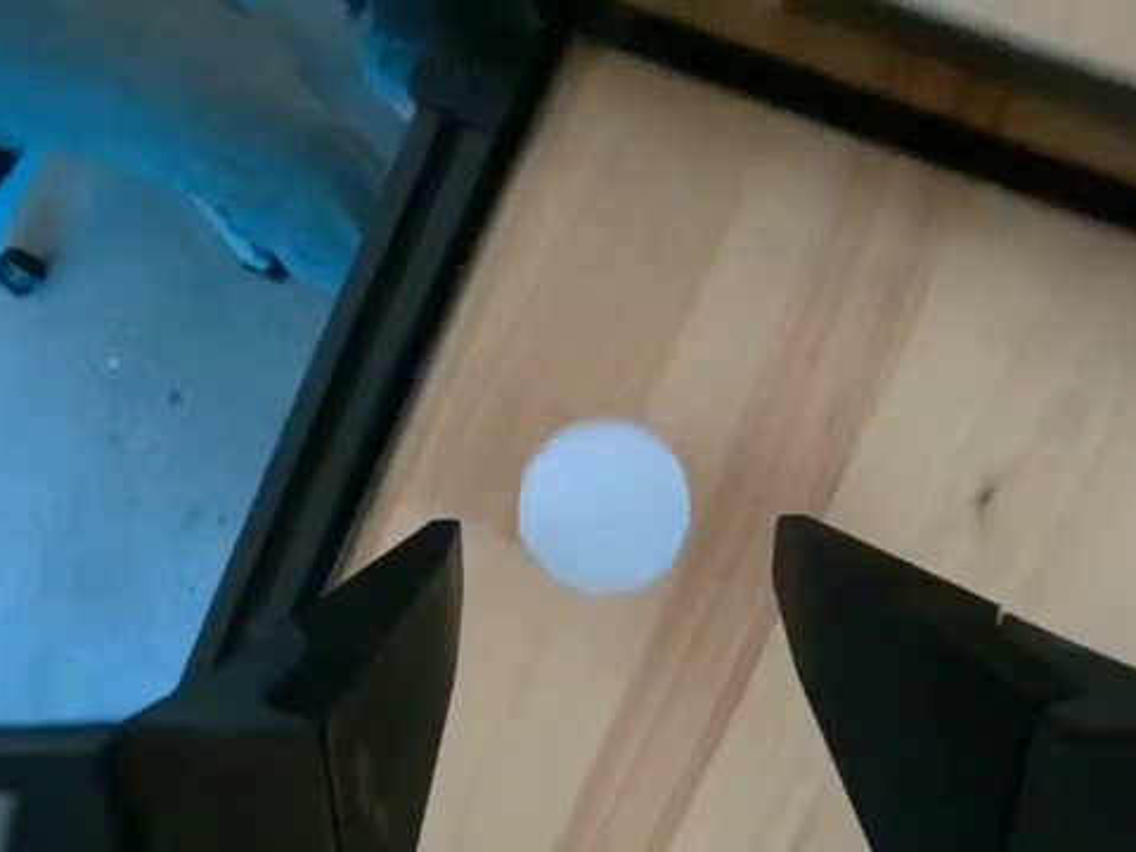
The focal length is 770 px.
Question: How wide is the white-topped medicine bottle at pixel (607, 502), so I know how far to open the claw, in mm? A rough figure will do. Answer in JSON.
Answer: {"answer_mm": 26}

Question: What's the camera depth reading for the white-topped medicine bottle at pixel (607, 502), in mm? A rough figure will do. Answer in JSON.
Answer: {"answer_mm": 116}

